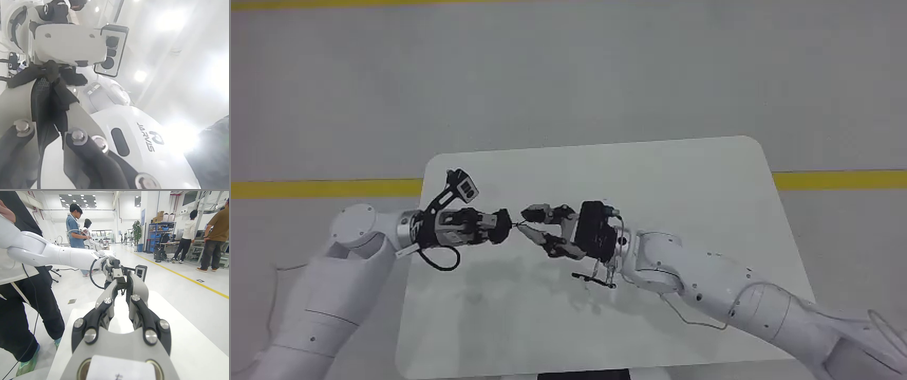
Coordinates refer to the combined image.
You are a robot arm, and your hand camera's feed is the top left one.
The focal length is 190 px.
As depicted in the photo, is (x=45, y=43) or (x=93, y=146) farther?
(x=45, y=43)

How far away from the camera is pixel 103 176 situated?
7.5 cm

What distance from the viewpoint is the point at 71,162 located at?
8.6cm

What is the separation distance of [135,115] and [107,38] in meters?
0.280

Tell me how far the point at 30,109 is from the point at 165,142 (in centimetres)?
41.1

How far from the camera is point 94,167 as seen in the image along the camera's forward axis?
0.079 m

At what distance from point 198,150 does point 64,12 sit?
0.483 metres

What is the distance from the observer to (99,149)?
8.7 cm

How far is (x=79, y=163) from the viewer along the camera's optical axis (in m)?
0.083

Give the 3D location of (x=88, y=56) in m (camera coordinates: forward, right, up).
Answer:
(0.155, -0.022, 0.031)

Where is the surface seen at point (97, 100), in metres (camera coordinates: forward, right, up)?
(0.638, -0.064, -0.020)

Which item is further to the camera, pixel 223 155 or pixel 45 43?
pixel 223 155

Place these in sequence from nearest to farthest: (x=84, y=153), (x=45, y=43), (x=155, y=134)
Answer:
(x=84, y=153)
(x=45, y=43)
(x=155, y=134)

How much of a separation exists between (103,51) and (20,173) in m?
0.114

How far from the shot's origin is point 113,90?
0.645 metres

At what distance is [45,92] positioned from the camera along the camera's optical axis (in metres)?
0.112

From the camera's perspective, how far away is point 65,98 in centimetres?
11.3

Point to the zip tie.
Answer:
(41,171)
